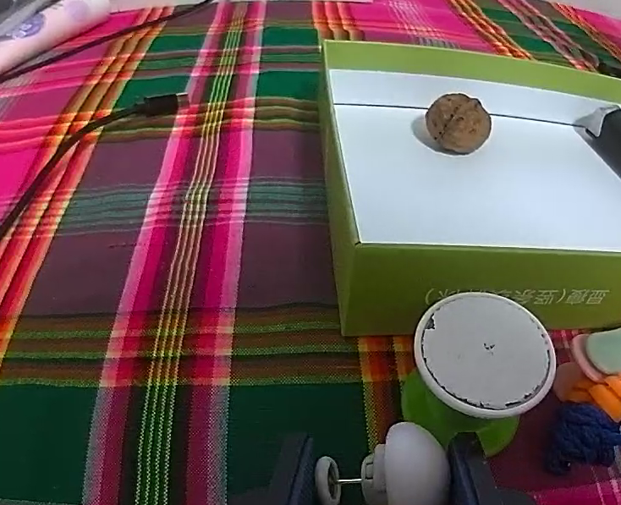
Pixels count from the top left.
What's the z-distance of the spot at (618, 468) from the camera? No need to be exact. Around 5 inches.
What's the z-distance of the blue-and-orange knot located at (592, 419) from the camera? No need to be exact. Around 4 inches.
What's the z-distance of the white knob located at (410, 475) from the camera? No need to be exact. Around 4 inches.
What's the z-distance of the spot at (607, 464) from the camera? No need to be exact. Around 4 inches.
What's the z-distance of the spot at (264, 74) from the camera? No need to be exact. Around 11 inches.
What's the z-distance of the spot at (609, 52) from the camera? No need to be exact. Around 15 inches.
